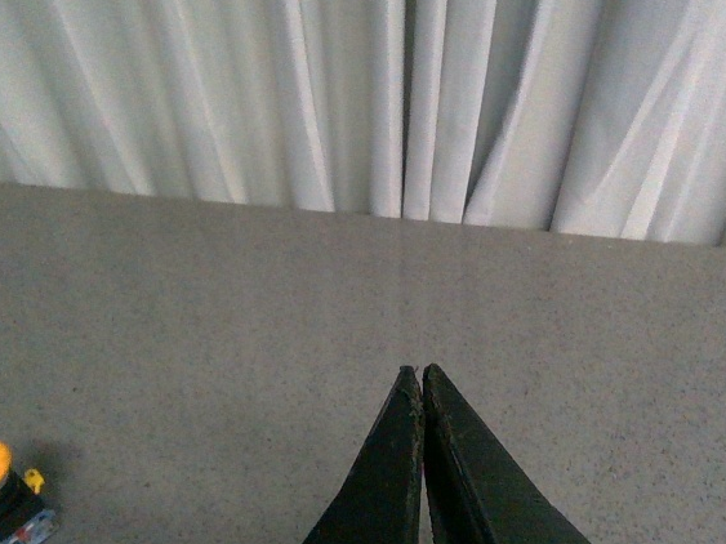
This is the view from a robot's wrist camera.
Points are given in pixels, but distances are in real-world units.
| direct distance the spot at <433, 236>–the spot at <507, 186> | 9.8 cm. |
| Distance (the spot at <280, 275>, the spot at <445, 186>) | 20.5 cm. |
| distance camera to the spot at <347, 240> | 58.3 cm. |
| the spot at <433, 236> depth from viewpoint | 57.8 cm. |
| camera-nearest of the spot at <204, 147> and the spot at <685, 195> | The spot at <685, 195>. |
